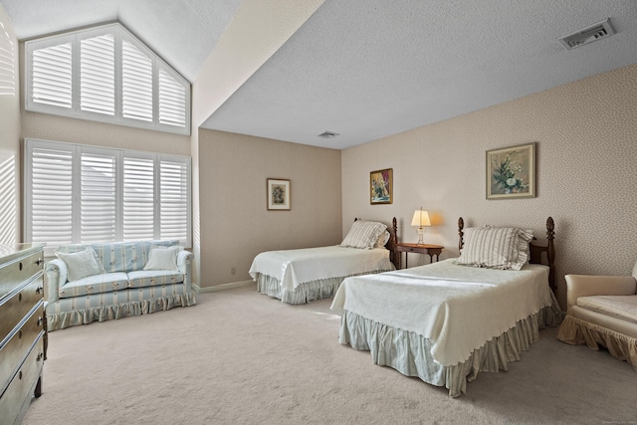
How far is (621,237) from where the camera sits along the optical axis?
10.1ft

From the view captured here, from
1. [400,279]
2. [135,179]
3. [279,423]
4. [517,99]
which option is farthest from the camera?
[135,179]

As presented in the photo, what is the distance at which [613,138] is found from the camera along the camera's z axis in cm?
311

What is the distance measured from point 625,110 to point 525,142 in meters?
0.89

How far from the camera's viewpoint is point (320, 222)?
20.4 feet

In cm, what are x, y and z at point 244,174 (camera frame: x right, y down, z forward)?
(-128, -66, 533)

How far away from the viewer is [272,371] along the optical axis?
243cm

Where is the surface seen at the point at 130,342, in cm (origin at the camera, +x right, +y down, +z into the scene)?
(-184, 128, 301)

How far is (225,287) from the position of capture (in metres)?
5.07

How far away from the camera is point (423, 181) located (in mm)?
4926

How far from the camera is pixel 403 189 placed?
207 inches

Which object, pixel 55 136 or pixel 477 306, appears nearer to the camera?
pixel 477 306

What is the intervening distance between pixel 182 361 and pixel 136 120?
3.69 meters

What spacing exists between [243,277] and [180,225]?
1.34 m

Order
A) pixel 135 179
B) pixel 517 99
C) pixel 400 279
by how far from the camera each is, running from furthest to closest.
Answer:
1. pixel 135 179
2. pixel 517 99
3. pixel 400 279

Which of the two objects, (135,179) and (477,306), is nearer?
(477,306)

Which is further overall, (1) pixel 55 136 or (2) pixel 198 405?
(1) pixel 55 136

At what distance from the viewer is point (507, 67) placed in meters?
2.98

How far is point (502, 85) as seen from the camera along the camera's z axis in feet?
11.1

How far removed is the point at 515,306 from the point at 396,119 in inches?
116

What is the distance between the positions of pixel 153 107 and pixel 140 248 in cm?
218

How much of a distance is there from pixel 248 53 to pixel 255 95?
0.52m

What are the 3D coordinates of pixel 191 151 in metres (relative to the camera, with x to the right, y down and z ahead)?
(-2.12, -1.01, 5.14)
